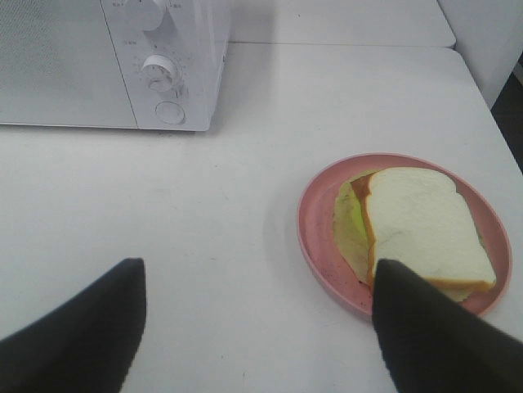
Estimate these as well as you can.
Which of the image's two halves, right or left, should you print if you want the round button at (169, 112) in the print? Left
Starting at the middle of the photo, does the path to the round button at (169, 112) head towards or away from the right border? Away from
